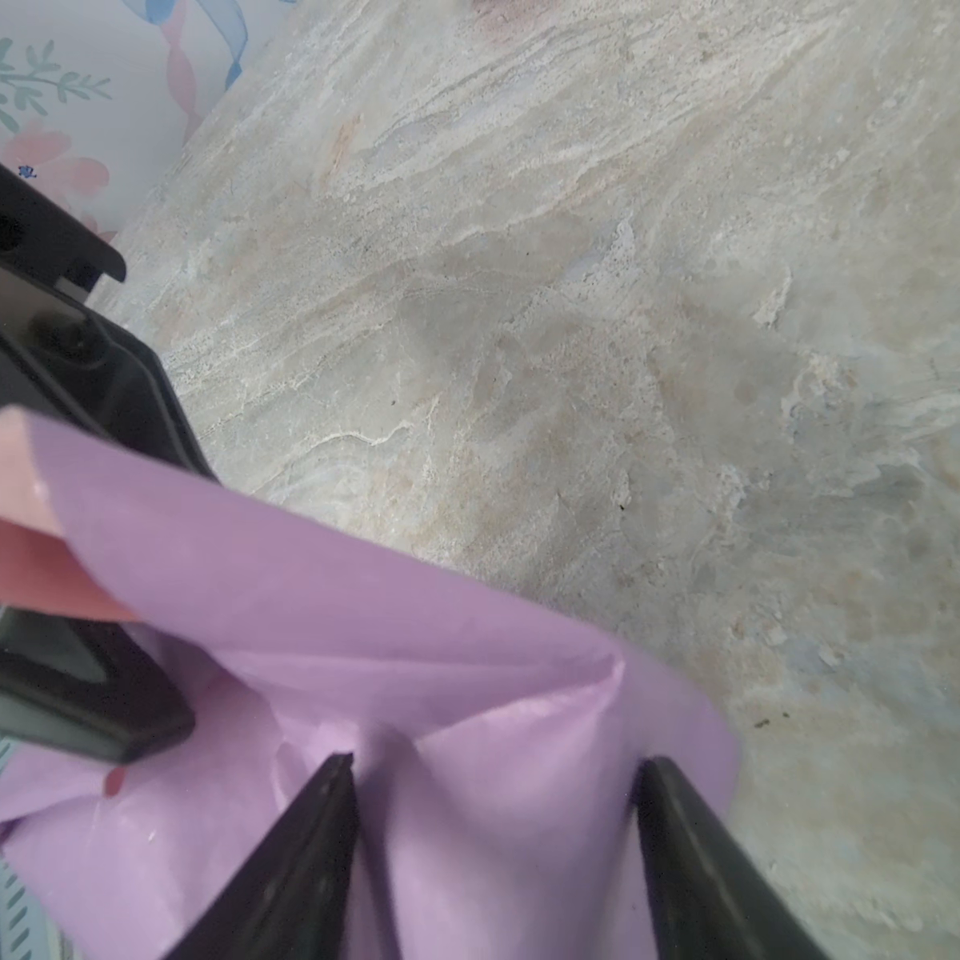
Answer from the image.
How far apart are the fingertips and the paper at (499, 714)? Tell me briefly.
The gap between the jaw tips and the paper at (499, 714) is about 21 millimeters.

